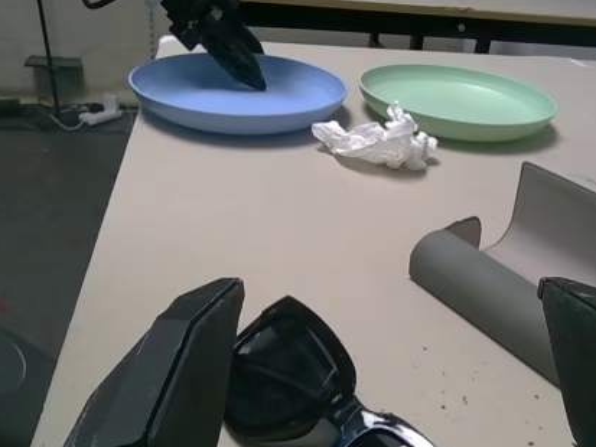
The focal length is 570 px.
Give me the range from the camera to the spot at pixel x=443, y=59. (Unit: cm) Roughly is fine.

Around 76 centimetres.

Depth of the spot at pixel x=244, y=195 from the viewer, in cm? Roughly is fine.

Around 36 centimetres.

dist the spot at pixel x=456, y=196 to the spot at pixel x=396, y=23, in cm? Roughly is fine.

Around 98 centimetres.

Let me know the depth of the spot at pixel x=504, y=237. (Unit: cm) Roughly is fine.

Around 34 centimetres.

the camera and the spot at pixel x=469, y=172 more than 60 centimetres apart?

No.

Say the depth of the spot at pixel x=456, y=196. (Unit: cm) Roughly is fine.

Around 39 centimetres.

